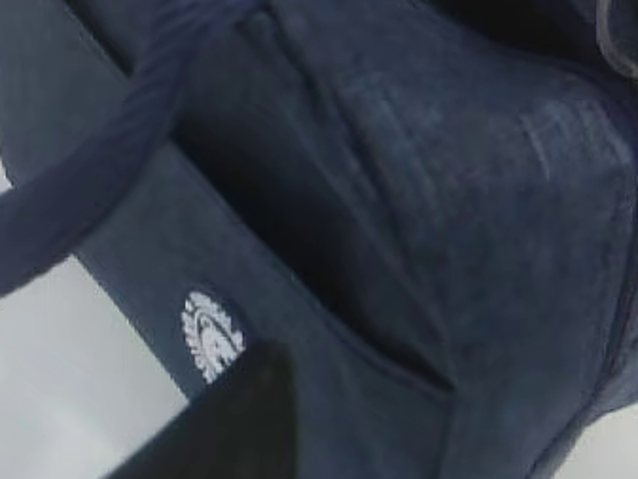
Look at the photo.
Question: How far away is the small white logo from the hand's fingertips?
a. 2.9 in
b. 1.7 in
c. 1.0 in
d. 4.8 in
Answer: d. 4.8 in

